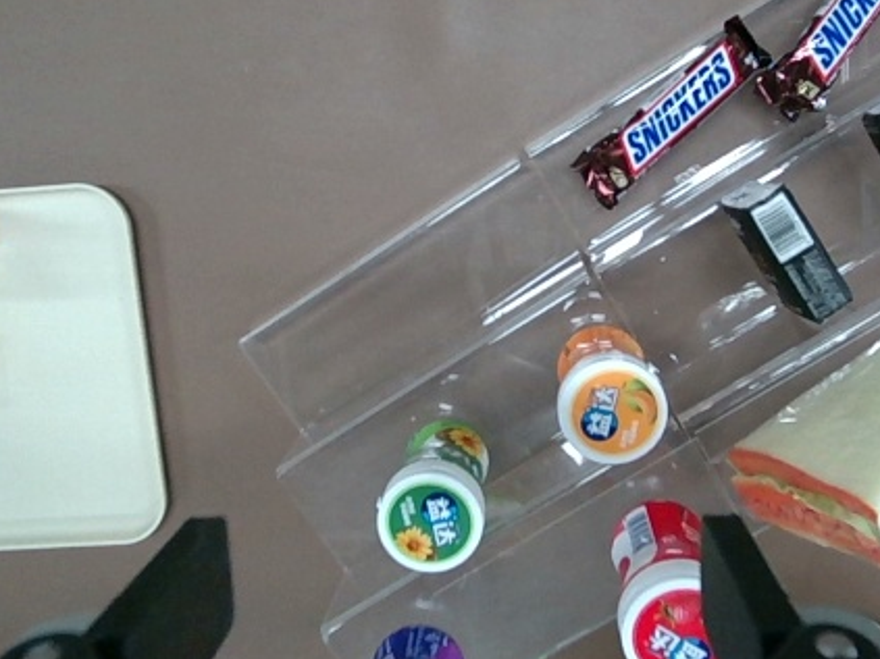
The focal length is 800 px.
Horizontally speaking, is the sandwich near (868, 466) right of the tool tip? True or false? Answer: True
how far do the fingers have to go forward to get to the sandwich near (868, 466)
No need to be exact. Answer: 7 in
